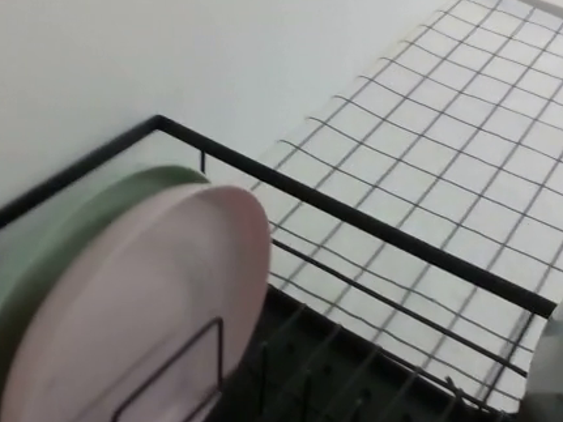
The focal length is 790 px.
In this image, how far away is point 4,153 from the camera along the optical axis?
43.8cm

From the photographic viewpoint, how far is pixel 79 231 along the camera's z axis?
380 mm

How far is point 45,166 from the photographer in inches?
18.51

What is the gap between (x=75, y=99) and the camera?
0.47m

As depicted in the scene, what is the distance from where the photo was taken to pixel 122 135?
1.717 ft

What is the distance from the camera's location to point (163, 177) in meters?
0.43

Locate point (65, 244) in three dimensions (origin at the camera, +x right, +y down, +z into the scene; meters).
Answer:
(-0.101, 0.016, 0.374)

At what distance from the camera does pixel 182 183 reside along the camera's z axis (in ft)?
1.44

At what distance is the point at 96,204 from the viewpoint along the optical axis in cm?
39.1

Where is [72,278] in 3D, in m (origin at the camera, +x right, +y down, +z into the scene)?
(-0.090, 0.029, 0.340)

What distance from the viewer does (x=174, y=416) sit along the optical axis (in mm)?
467
